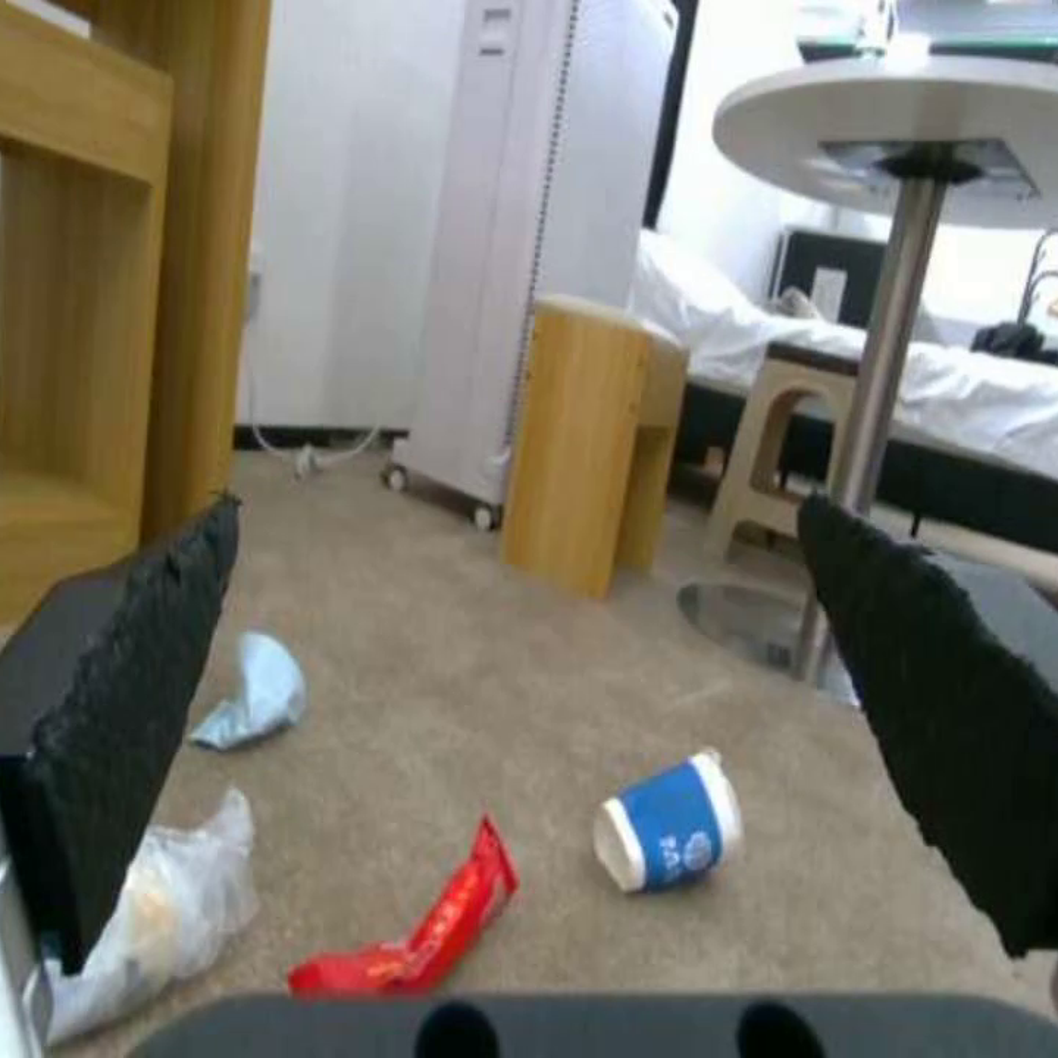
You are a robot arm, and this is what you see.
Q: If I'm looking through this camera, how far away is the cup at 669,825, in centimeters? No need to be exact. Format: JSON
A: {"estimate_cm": 65}
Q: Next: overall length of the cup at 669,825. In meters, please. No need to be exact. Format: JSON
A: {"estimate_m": 0.13}
